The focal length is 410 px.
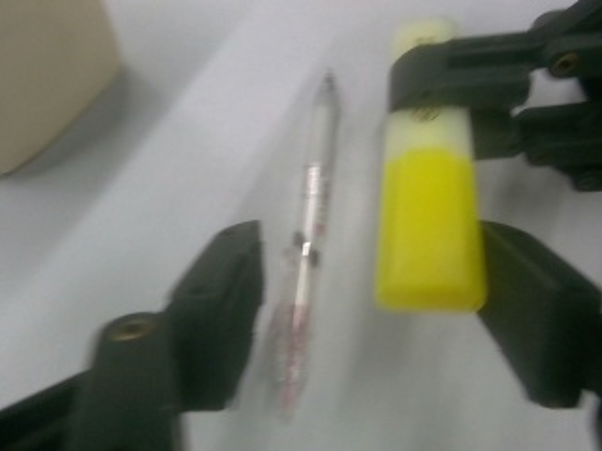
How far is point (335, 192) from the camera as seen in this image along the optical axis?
17.8cm

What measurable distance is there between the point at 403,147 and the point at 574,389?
0.066 meters

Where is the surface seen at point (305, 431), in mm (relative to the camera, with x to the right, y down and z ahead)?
(2, 73, 145)

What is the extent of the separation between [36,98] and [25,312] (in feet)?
0.244

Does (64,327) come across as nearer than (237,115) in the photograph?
Yes

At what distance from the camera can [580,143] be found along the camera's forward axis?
125 mm

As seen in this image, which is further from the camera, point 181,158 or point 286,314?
point 181,158

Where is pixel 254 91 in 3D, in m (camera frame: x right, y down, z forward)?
(-0.021, -0.062, 0.190)

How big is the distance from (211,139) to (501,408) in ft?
0.532

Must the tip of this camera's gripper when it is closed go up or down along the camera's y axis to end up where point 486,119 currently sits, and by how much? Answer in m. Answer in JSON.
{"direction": "up", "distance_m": 0.038}

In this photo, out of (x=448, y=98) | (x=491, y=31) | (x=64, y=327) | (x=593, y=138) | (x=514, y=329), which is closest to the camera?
(x=514, y=329)

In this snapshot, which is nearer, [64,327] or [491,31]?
[64,327]

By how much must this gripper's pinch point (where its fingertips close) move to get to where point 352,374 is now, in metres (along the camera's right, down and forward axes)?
(0.002, 0.049, 0.040)

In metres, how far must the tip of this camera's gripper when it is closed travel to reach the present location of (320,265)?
0.055

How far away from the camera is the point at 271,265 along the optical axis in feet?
0.538

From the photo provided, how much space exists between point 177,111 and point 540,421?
198 mm

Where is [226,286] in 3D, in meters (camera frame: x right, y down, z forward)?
(-0.013, 0.011, 0.076)

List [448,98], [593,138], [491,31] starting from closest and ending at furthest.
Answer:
[448,98]
[593,138]
[491,31]

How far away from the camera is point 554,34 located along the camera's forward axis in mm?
90

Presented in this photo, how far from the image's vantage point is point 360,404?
150mm

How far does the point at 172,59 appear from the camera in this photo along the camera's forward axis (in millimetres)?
191

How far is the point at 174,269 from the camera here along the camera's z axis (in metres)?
0.159

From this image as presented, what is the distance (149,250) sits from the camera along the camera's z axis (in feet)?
0.526

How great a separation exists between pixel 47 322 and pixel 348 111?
148 mm

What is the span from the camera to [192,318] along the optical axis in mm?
70

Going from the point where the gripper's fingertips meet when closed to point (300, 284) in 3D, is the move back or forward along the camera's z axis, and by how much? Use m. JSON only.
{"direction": "forward", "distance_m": 0.040}

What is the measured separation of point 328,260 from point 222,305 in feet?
0.320
